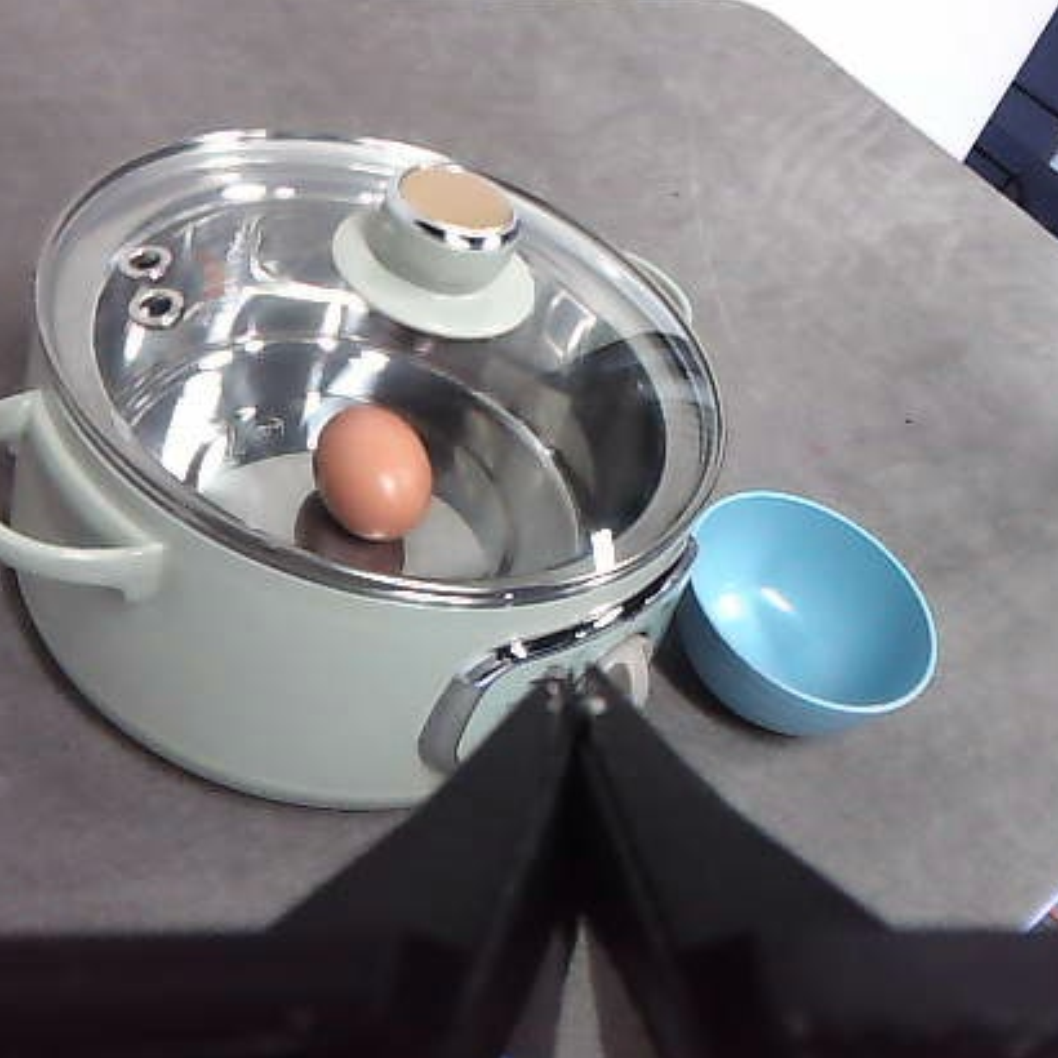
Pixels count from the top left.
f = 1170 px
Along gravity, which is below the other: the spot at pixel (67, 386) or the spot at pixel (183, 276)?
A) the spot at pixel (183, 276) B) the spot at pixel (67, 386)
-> A
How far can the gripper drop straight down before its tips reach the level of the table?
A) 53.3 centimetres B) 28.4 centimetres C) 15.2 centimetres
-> B
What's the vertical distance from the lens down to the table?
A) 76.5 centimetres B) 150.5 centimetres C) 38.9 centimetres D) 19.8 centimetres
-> C
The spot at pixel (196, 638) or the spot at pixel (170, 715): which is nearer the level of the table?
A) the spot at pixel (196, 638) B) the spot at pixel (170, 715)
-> B
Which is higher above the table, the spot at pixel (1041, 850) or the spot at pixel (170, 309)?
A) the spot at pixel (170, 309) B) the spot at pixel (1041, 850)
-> A
